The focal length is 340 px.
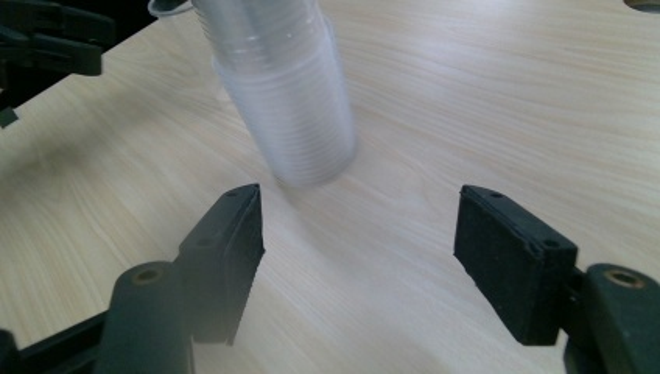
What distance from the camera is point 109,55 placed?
1.536 feet

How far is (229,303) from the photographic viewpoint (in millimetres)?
74

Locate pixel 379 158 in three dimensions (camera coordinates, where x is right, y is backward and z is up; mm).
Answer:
(36, -243, 20)

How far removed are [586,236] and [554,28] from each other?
202 mm

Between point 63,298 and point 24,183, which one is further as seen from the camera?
point 24,183

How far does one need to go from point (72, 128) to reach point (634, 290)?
0.466m

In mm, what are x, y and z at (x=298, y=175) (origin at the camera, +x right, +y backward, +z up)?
(-22, -234, 8)

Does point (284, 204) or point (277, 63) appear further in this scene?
point (284, 204)

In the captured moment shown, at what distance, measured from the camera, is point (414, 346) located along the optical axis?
166 mm

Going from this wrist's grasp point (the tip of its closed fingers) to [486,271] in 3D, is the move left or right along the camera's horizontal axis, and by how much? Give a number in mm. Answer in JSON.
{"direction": "right", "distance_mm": 32}

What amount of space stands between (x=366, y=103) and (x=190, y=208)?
16.3 cm

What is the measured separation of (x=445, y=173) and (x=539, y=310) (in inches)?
6.22

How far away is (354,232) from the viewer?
0.211 meters

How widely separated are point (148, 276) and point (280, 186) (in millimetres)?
183

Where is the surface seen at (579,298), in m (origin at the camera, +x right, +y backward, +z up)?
(0.049, -0.066, -0.022)

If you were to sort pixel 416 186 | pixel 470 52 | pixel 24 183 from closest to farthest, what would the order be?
pixel 416 186
pixel 470 52
pixel 24 183

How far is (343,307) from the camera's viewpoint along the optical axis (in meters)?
0.185

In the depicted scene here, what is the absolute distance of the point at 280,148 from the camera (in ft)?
0.712

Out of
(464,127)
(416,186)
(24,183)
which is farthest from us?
(24,183)

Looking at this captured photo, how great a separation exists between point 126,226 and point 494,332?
258 millimetres

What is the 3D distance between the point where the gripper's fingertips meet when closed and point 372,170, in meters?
0.129

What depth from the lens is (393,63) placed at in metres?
0.308

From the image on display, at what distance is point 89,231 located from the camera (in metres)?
0.266

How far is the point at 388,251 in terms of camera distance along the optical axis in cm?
19.9

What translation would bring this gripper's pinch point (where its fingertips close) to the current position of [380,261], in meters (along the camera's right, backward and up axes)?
(0.021, -0.084, -0.037)

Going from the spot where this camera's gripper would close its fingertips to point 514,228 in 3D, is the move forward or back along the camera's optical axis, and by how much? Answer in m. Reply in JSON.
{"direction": "back", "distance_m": 0.035}

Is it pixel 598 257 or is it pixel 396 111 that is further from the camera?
pixel 396 111
